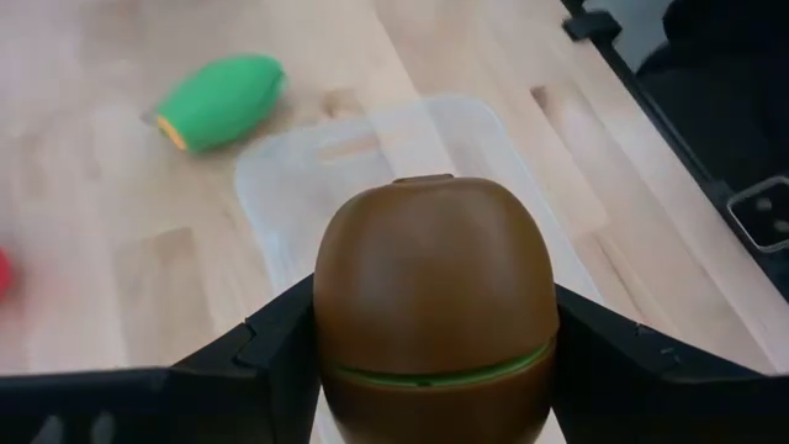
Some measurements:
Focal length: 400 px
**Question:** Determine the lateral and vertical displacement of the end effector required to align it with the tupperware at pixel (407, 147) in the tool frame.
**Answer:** 0.004m left, 0.010m up

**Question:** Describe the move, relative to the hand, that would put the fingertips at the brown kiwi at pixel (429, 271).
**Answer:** 0.005m left, 0.025m up, 0.035m back

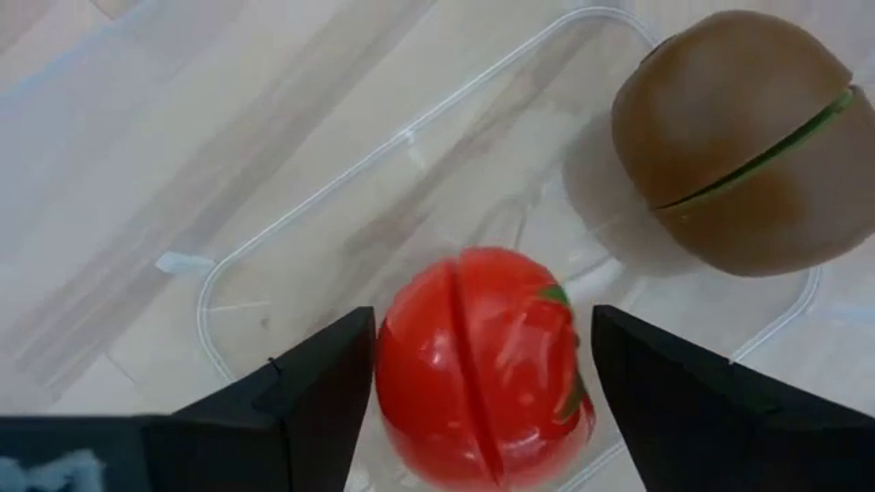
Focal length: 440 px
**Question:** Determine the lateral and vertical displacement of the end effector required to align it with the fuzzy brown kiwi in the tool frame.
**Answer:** 0.054m right, 0.044m up

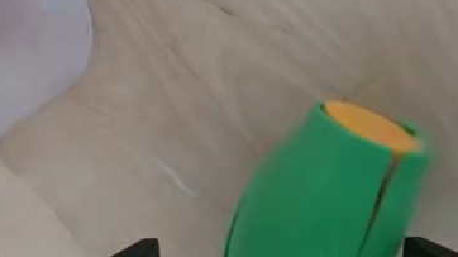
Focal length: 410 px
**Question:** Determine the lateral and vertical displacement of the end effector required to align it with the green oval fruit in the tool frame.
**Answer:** 0.010m right, 0.007m up

